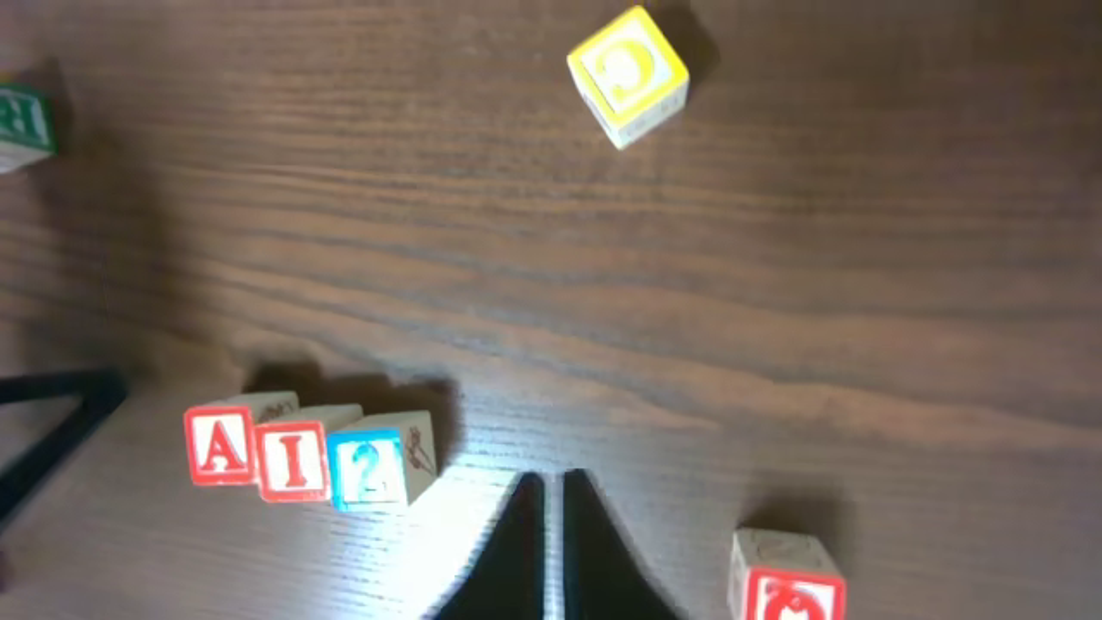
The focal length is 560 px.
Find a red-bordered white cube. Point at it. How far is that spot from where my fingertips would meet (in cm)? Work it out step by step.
Where the fingertips would meet: pixel (544, 513), depth ~ 9.5 cm
Red-bordered white cube: pixel (293, 458), depth ~ 20.8 cm
Ahead = object depth - fingertip depth = 20.8 - 9.5 = 11.3 cm
Right of the fingertips ~ -9.4 cm
Down from the fingertips ~ 2.2 cm
Distance = sqrt(ahead**2 + right**2 + down**2) = sqrt(11.3**2 + (-9.4)**2 + 2.2**2) = 14.9 cm
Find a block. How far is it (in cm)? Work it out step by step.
Location: (381, 448)
Edges: (331, 466), (434, 455)
Span in the image = sqrt((434 - 331)**2 + (466 - 455)**2) = 104 px
True span ~ 3.9 cm
Depth = focal length * true span / span in the image = 560 * 3.9 / 104 = 21.0 cm
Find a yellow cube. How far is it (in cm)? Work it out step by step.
Location: (629, 71)
Edges: (590, 104), (670, 48)
Span in the image = sqrt((670 - 590)**2 + (104 - 48)**2) = 98 px
True span ~ 3.1 cm
Depth = focal length * true span / span in the image = 560 * 3.1 / 98 = 17.7 cm
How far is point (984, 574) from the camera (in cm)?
19.4
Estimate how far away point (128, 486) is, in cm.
26.0
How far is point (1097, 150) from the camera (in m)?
0.184
